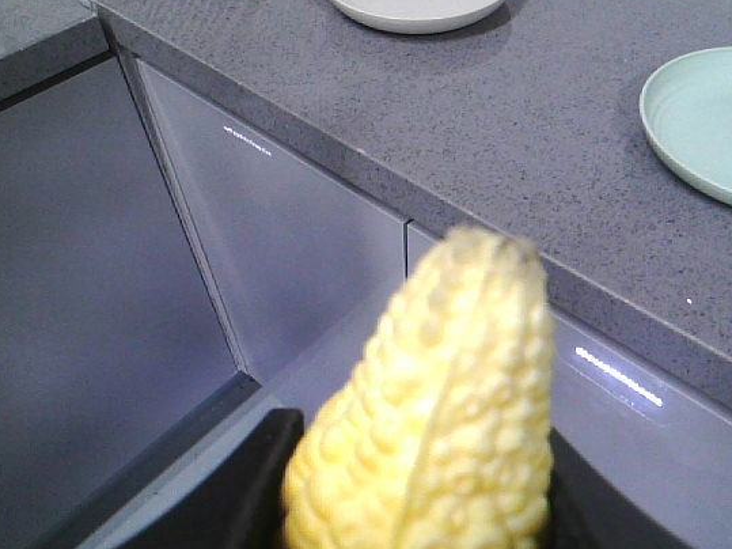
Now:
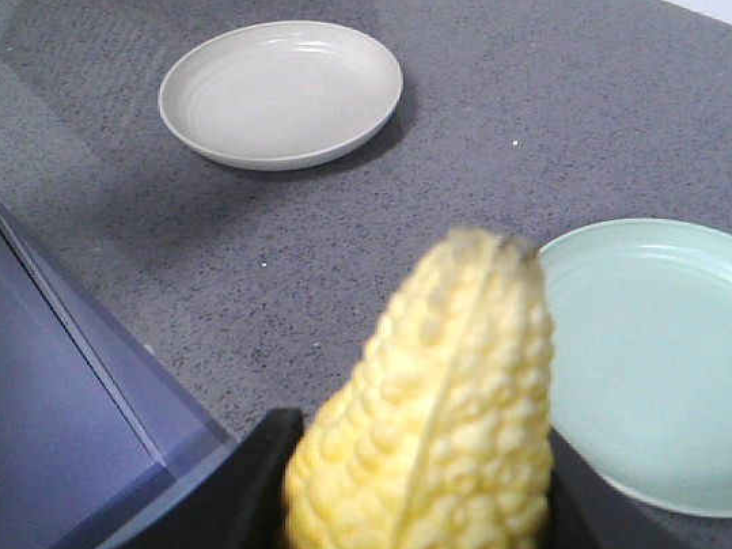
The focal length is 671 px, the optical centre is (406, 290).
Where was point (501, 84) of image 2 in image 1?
out of view
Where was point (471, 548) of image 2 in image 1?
moved
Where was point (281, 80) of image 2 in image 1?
out of view
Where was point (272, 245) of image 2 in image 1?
[438, 82]
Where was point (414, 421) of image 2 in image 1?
moved
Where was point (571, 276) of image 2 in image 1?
[684, 89]
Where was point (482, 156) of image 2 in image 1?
[590, 19]
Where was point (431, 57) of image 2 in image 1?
out of view
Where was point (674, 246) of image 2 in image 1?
out of view
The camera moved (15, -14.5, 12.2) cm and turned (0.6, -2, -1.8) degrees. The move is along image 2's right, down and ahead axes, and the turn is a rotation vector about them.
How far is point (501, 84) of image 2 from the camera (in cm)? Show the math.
In image 1: out of view, so can't triangulate
Depth ~ 59.7 cm
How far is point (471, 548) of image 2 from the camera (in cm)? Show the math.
In image 1: it moved, so can't triangulate
Depth ~ 8.0 cm
